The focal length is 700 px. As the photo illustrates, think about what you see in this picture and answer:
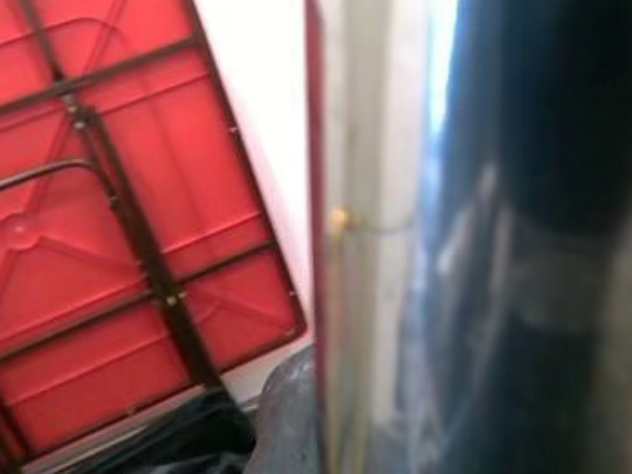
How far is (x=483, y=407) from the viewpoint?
75 mm

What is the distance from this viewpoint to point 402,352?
0.256ft

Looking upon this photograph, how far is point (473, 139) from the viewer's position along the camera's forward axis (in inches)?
2.88

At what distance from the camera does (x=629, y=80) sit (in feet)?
0.23

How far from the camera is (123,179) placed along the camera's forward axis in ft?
3.94

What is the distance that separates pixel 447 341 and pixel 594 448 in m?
0.02

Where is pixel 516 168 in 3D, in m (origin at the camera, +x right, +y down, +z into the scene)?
(0.021, -0.007, 0.072)

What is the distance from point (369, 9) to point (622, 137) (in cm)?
3.0

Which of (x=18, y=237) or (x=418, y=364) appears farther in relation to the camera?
(x=18, y=237)

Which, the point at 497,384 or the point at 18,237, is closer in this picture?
the point at 497,384

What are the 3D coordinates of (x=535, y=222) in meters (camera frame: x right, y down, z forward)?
(0.023, -0.002, 0.073)

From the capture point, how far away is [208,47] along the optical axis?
1.20 m

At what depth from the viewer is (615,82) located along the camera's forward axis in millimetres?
71

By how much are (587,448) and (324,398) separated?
0.03m

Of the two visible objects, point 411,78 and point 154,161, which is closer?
point 411,78

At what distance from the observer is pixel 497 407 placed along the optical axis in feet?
0.24

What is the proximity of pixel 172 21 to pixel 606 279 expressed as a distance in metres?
1.20

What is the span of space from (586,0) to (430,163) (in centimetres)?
2.2

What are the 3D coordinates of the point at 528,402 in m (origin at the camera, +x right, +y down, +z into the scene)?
(0.022, 0.017, 0.075)

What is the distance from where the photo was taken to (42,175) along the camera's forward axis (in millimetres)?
1178
